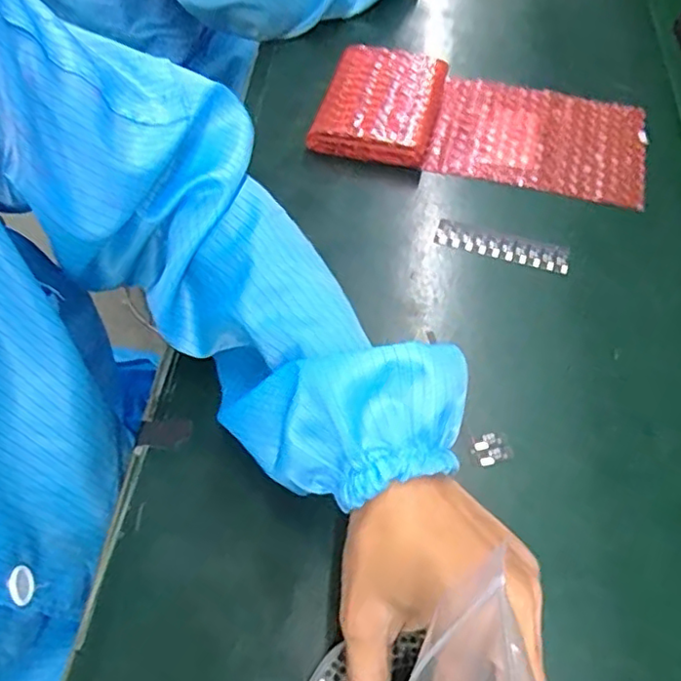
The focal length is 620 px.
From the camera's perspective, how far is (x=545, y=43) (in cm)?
73.4

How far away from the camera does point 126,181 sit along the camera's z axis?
28.3cm

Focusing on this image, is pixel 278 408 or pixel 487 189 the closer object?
pixel 278 408

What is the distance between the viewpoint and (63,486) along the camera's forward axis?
336mm

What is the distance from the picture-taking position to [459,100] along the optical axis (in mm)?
527

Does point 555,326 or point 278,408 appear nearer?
point 278,408

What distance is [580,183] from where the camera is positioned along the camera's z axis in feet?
1.577

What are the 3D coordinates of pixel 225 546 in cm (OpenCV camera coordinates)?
(-6.5, 11.7, 35.0)

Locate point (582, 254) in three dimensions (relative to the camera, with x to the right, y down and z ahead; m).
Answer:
(0.176, -0.063, 0.447)

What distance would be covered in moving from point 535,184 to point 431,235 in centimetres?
9.8

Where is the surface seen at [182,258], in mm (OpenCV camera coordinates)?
(-85, -44, 330)

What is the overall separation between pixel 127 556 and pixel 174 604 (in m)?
0.039

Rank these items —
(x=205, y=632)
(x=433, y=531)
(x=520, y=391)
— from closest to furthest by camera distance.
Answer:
(x=433, y=531) → (x=205, y=632) → (x=520, y=391)

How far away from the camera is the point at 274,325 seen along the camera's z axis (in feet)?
0.986

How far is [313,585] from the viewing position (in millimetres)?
333

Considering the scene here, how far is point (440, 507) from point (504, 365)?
16.7 cm

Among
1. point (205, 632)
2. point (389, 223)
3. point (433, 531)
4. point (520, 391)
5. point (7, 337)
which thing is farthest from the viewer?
point (389, 223)

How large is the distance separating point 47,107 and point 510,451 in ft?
1.002

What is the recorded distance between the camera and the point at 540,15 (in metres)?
0.725

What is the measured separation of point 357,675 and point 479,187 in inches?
14.22

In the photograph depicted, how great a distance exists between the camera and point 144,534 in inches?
13.99

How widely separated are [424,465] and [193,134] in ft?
0.689

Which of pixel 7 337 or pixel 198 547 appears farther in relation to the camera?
pixel 198 547
